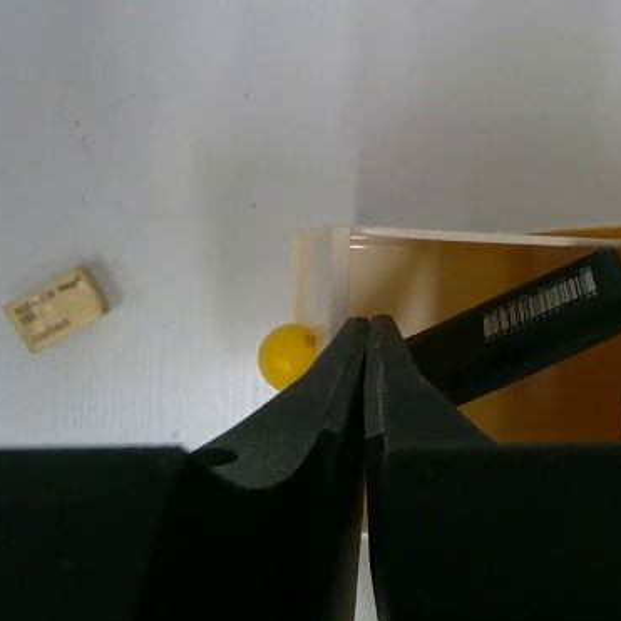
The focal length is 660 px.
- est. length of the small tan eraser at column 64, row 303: 3.4 cm.
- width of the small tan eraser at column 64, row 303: 2.2 cm.
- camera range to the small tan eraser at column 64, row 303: 26.2 cm.
